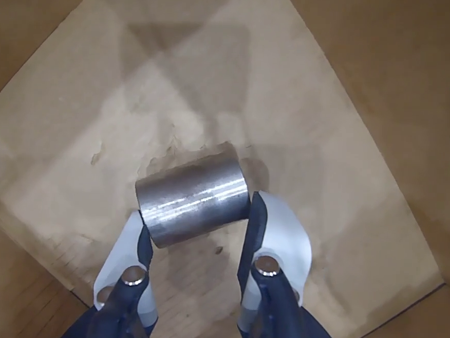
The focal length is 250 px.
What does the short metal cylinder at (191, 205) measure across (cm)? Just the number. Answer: 3.4
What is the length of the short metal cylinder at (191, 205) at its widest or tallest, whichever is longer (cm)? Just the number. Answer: 4.9
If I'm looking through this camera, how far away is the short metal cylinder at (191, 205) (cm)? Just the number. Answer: 11.0
